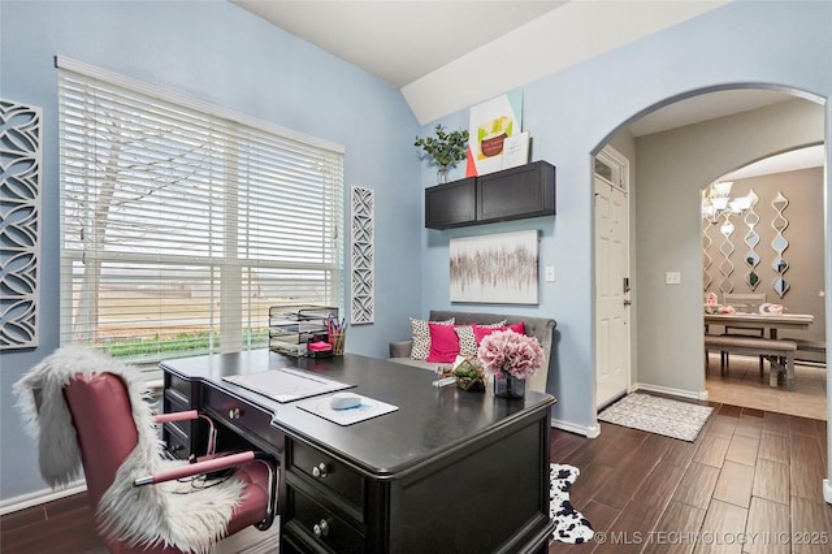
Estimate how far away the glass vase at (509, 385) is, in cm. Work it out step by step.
Edges: (493, 385), (525, 385)
Physical span ≈ 10.9 cm
Apparent span = 525 − 493 = 32 px
Focal length ≈ 390 px
Distance from the camera = focal length × physical span / apparent span = 390 × 10.9 / 32 = 132.8 cm
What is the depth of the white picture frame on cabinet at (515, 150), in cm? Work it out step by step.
Edges: (515, 134), (515, 167)
Physical span ≈ 28.2 cm
Apparent span = 167 − 134 = 33 px
Distance from the camera = focal length × physical span / apparent span = 390 × 28.2 / 33 = 333.3 cm
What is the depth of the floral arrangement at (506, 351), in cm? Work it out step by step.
Edges: (477, 354), (544, 354)
Physical span ≈ 21.9 cm
Apparent span = 544 − 477 = 67 px
Distance from the camera = focal length × physical span / apparent span = 390 × 21.9 / 67 = 127.5 cm
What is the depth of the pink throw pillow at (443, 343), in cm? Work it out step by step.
Edges: (443, 323), (443, 363)
Physical span ≈ 34.6 cm
Apparent span = 363 − 323 = 40 px
Distance from the camera = focal length × physical span / apparent span = 390 × 34.6 / 40 = 337.4 cm
